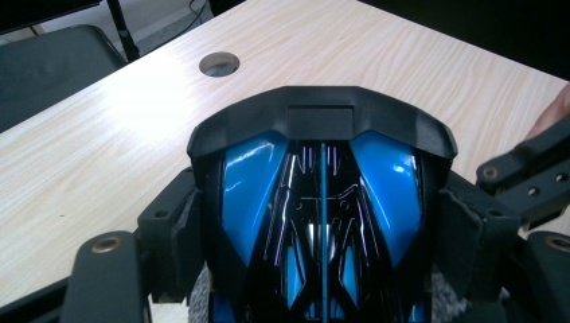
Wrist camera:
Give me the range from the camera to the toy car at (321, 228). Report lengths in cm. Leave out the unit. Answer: 7.1
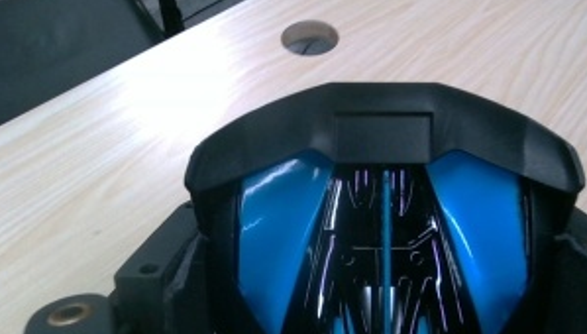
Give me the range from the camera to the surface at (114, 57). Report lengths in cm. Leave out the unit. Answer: 74.0
